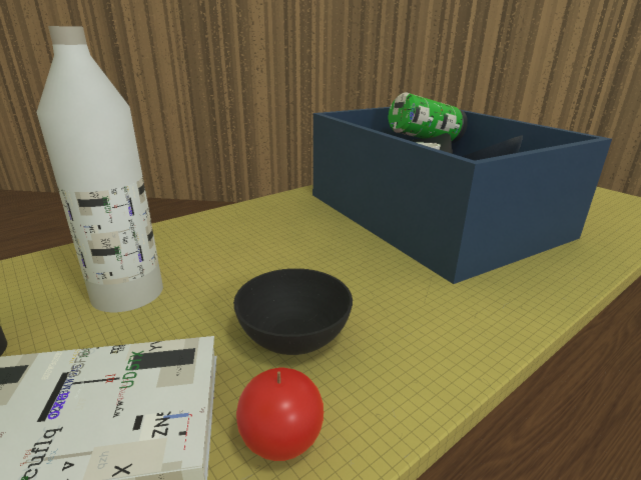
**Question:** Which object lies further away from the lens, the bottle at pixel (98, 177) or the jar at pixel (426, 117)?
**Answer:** The jar.

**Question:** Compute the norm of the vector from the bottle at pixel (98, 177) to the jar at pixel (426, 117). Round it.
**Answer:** 57 cm.

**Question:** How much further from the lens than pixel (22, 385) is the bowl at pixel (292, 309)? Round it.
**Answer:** 14 cm.

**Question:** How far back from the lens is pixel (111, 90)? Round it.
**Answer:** 43 cm.

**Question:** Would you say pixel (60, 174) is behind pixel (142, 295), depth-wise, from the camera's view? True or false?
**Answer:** False.

